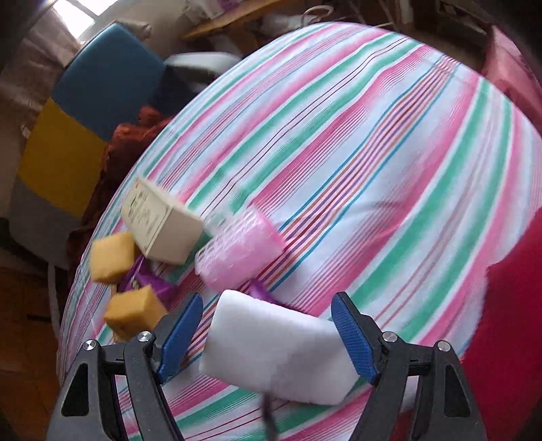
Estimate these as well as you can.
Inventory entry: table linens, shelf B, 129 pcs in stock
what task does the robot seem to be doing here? It looks like it's picking up or placing an item among small objects on a table.
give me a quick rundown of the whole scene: A round table is covered with a cloth in pink, green, blue and white stripes, with a pink cylinder, a cream block, two smaller yellowish-tan blocks and something purple grouped on the left. Two black gripper fingers with grey-blue pads reach in from the bottom around a white item. A blue and yellow seat is behind the table and something red is on the right.
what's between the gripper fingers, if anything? a white, angular object
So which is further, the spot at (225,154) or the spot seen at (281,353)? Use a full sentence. In terms of distance to the camera, between the spot at (225,154) and the spot seen at (281,353) the larger belongs to the spot at (225,154).
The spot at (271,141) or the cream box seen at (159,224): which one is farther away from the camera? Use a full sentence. Seen from the camera, of the spot at (271,141) and the cream box seen at (159,224) the further one is the spot at (271,141).
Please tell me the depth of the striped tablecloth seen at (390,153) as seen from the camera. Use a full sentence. As far as I can tell, the striped tablecloth seen at (390,153) is 14.3 centimeters from the camera.
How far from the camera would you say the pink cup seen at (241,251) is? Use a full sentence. The distance between the lens and the pink cup seen at (241,251) is 14.3 centimeters.
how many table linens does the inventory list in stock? The inventory lists 129 pcs in stock.
